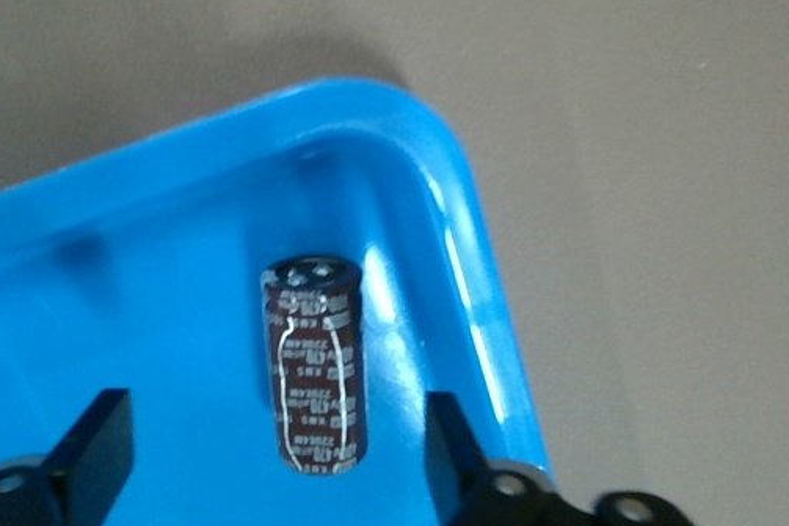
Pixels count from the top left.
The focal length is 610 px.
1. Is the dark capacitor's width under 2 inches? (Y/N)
Y
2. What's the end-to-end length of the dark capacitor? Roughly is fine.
3 inches
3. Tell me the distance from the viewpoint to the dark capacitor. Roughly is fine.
7 inches
